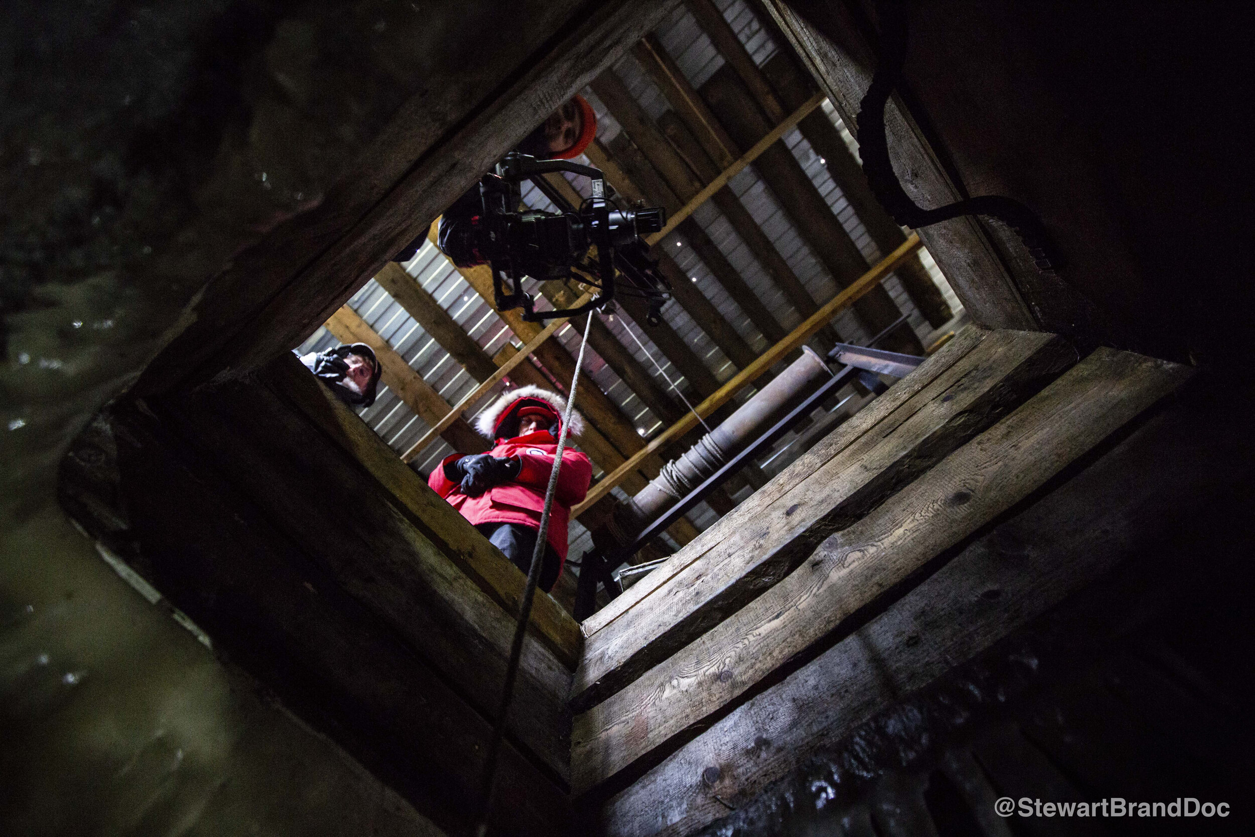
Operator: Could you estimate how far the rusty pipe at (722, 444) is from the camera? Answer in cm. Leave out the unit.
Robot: 319.4
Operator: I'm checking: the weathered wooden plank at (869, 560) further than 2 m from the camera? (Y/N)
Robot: N
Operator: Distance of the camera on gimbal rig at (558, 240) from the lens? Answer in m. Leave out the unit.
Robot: 2.491
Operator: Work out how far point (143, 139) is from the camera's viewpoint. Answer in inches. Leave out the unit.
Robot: 38.8
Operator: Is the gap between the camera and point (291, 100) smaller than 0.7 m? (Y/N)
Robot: N
